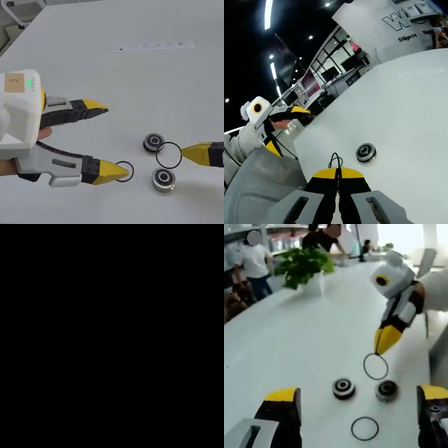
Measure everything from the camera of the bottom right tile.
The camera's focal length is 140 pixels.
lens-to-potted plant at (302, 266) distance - 70.2 cm.
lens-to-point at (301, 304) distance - 74.8 cm.
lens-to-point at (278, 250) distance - 222.7 cm.
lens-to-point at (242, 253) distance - 142.9 cm.
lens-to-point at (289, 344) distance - 44.9 cm.
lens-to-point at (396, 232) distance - 356.7 cm.
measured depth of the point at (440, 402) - 7.0 cm.
